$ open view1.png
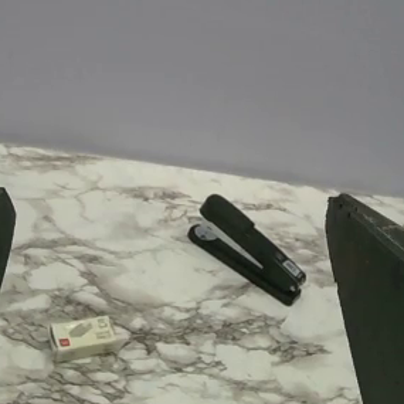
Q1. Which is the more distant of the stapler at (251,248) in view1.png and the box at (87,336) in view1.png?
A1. the stapler

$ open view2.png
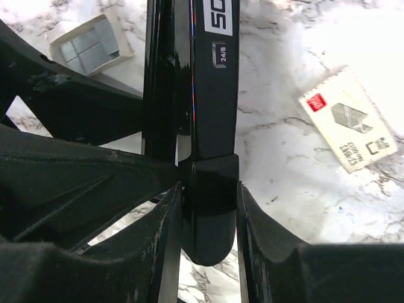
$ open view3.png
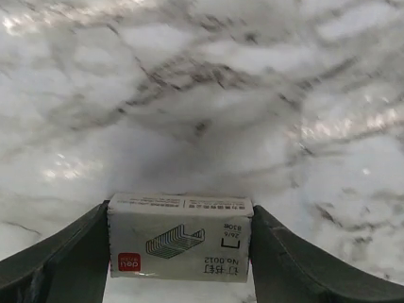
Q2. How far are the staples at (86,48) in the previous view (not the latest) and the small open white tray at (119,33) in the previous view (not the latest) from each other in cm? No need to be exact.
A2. 3 centimetres

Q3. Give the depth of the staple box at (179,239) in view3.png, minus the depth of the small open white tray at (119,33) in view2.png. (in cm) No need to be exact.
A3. -6 centimetres

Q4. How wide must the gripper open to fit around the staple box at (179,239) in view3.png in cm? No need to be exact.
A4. 3 centimetres

